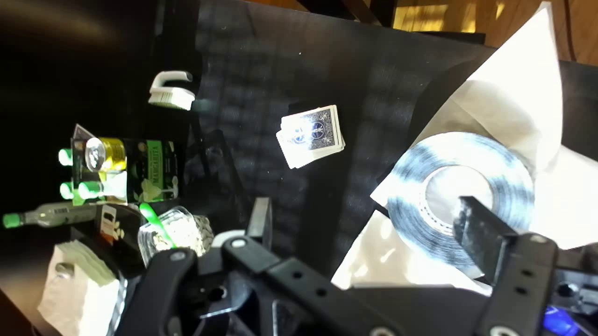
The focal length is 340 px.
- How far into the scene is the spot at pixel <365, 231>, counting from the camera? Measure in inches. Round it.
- 19in
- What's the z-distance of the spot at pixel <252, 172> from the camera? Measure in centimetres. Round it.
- 59cm
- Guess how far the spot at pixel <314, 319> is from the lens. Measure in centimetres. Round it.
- 8cm
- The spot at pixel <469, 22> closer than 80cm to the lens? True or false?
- false
